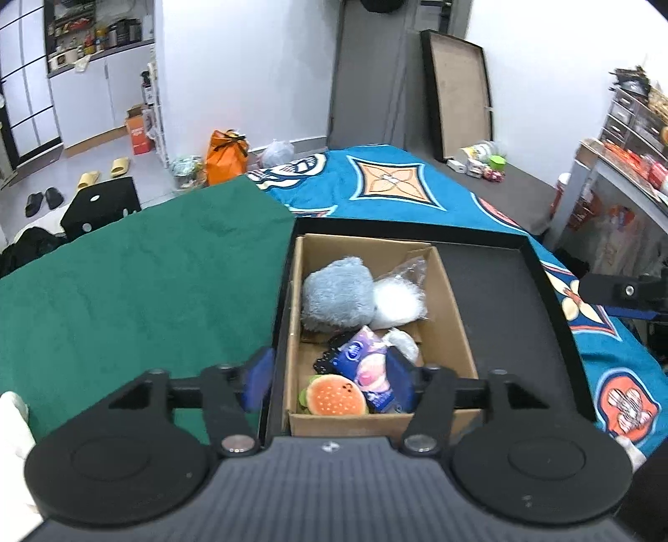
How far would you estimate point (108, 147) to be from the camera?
1.698m

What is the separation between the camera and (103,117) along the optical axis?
1636 mm

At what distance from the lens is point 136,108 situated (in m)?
1.444

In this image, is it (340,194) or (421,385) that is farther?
(340,194)

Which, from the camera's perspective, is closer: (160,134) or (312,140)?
(160,134)

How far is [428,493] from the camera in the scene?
0.044 metres

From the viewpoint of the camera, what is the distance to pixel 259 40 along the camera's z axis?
3.630 feet

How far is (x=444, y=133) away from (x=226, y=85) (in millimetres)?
1035

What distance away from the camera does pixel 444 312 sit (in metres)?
0.293

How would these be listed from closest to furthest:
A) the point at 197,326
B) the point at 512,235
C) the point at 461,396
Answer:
1. the point at 461,396
2. the point at 197,326
3. the point at 512,235

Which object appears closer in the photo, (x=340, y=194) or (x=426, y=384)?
(x=426, y=384)

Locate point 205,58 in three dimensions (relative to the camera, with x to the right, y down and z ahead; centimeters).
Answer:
(-54.7, -97.8, 104.5)

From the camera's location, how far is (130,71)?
4.985 ft

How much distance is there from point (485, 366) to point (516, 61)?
1003 millimetres

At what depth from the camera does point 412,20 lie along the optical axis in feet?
3.000

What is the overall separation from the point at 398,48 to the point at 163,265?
50.71 inches

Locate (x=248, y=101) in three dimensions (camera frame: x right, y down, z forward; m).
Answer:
(-0.391, -0.863, 1.306)

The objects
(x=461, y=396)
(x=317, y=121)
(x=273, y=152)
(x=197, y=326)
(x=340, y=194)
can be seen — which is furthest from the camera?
(x=317, y=121)

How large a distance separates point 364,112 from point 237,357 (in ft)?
4.737

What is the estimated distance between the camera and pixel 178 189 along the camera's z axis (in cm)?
125.6

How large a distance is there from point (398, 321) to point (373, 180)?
1.248ft

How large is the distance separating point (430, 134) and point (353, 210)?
0.464 m

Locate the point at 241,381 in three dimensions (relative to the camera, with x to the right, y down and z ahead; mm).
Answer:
(-29, 35, 98)
